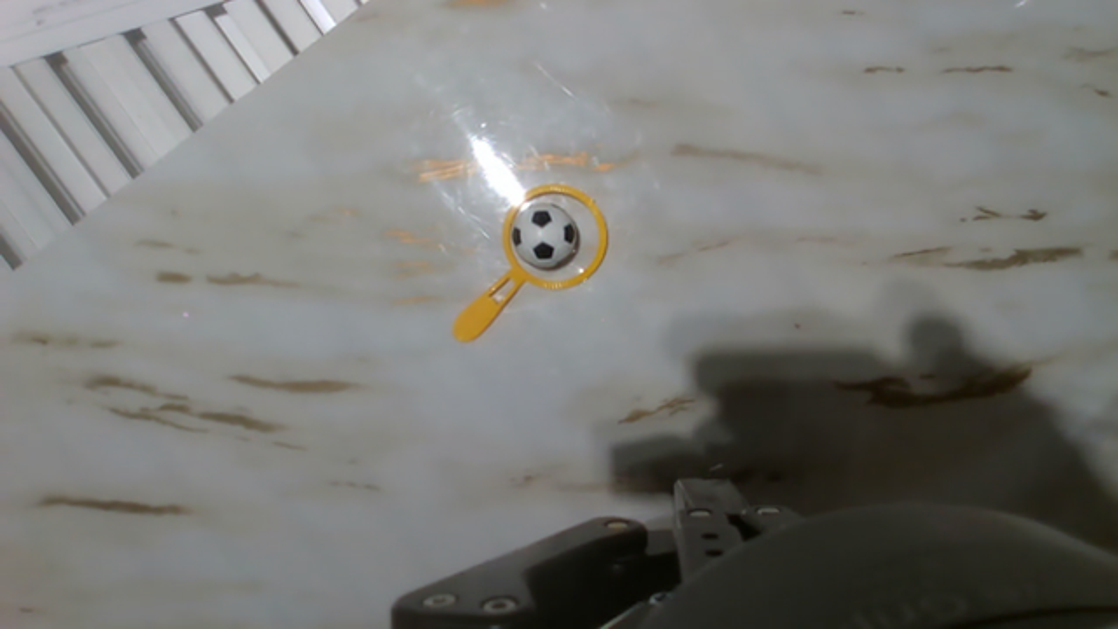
Q1. width of the small black-and-white ball (cm)?
A1. 3.5 cm.

Q2. Guess how far the marble slab at (832, 341) is from the lens. (Unit: cm)
A2. 45.8 cm.

